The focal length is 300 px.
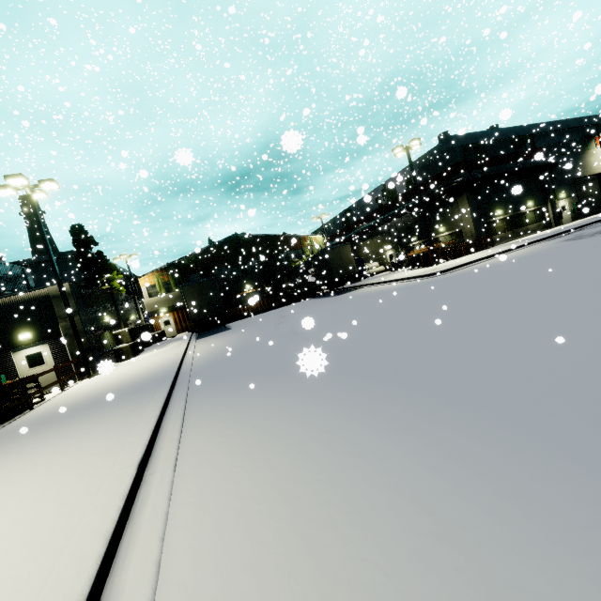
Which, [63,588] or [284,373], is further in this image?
[284,373]

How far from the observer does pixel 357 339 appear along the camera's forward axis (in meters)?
8.51

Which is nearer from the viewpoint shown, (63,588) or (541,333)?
(63,588)

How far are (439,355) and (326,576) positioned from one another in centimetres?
429

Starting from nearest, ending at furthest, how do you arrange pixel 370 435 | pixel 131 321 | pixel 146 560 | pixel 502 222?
pixel 146 560 → pixel 370 435 → pixel 131 321 → pixel 502 222

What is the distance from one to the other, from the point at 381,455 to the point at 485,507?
1.05 metres

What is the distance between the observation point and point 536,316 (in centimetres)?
612

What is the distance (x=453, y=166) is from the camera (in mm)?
28312

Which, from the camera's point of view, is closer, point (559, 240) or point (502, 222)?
point (559, 240)

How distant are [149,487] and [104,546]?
3.69 ft

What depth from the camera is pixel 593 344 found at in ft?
14.0

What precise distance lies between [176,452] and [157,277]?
34829 millimetres

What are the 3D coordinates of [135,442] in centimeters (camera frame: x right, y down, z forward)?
(-254, 219, 463)

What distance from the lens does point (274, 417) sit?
4848 millimetres

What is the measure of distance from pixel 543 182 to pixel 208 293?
35.6 meters

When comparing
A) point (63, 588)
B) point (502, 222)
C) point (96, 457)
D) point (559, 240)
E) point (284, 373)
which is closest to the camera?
point (63, 588)

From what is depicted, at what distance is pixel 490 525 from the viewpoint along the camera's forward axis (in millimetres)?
2088

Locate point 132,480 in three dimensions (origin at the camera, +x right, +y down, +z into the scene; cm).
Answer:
(-201, 215, 360)

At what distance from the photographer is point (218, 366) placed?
33.7 ft

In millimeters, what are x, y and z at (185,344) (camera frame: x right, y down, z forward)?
(-7034, 2670, 18375)

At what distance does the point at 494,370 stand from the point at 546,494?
239cm

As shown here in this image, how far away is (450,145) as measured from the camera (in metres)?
27.9

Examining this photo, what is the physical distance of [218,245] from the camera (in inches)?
1491
